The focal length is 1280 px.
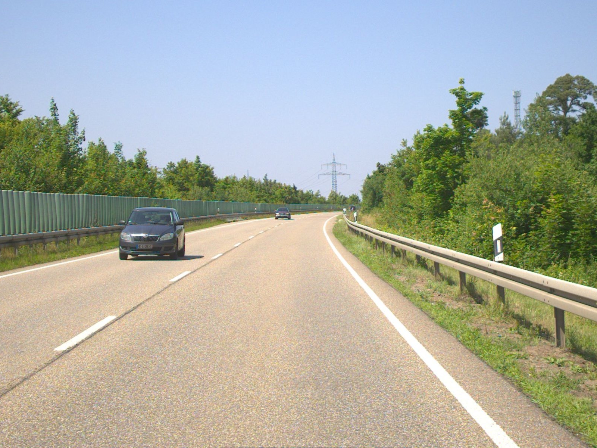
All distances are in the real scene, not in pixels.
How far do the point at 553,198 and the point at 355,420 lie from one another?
1139 inches

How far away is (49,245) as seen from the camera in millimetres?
39350

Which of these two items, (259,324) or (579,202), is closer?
(259,324)

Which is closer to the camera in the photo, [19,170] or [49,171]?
[19,170]

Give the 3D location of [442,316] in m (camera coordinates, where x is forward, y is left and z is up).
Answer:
(18.18, -2.04, -1.30)

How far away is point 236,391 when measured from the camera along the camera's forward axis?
35.0 feet

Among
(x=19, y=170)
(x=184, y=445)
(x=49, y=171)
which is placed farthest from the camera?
(x=49, y=171)

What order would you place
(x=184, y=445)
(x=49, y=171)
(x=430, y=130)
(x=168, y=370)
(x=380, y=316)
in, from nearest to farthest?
1. (x=184, y=445)
2. (x=168, y=370)
3. (x=380, y=316)
4. (x=49, y=171)
5. (x=430, y=130)

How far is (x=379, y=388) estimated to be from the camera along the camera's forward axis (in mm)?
10801

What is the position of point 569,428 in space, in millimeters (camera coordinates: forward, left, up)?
(9117, -1931, -1448)

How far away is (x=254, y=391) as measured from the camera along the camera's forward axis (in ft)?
34.8

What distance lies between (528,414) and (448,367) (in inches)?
102

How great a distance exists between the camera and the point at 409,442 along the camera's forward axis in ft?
27.4

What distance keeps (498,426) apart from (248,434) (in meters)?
1.80

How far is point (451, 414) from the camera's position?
9.48 meters

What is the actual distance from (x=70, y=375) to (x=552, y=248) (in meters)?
24.2

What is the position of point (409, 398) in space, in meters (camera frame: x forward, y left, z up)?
(10.16, -0.88, -1.38)

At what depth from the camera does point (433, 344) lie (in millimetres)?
14303

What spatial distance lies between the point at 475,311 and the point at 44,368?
29.9ft

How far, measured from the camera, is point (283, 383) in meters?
11.0

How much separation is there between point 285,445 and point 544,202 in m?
29.6

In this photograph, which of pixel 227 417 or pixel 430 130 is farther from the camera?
pixel 430 130

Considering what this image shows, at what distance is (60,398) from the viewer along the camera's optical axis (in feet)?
33.0
